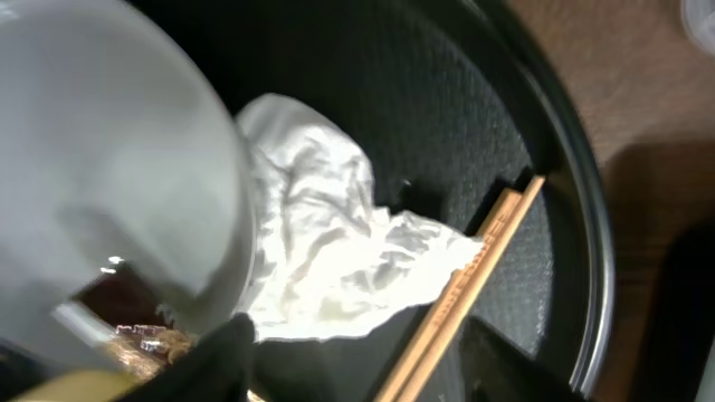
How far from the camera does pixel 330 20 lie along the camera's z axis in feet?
0.470

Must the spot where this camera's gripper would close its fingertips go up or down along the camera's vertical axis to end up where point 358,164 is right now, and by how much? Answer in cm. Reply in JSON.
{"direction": "up", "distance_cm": 4.8}

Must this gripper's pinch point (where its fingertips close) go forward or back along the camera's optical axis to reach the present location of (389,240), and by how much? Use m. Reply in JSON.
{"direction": "forward", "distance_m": 0.046}

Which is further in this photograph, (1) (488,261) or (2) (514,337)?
(2) (514,337)

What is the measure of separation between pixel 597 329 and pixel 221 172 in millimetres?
177

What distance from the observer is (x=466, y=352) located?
0.290ft

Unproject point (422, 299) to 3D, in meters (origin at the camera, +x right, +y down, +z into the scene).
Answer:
(0.029, 0.042, 0.153)

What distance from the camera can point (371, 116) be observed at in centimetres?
15.3

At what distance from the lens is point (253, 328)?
95 mm

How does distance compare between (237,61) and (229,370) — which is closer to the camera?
(229,370)

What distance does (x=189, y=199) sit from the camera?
0.172 m

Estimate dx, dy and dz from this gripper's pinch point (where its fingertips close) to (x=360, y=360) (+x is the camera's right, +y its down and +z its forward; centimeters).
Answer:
(0.3, 5.0, 9.7)

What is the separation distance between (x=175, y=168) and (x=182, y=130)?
19 millimetres

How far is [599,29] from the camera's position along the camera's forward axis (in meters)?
0.137

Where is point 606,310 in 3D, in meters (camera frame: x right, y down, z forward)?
(0.104, 0.046, 0.148)

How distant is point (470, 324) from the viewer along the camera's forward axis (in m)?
0.086

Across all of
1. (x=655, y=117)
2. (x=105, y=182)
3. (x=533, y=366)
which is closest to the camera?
(x=533, y=366)

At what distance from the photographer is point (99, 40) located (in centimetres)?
15.3

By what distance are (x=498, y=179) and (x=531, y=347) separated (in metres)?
0.088

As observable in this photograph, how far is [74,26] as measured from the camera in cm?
15.1

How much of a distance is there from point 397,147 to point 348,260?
5.2 cm

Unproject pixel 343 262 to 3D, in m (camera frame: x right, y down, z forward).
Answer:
(-0.004, 0.025, 0.142)

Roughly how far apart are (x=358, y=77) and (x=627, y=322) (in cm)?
16.9

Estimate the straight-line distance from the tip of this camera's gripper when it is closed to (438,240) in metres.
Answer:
0.065

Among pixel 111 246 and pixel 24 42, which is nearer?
pixel 24 42

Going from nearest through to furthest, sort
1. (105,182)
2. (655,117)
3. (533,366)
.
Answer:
(533,366), (655,117), (105,182)

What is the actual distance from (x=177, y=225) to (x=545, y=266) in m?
0.175
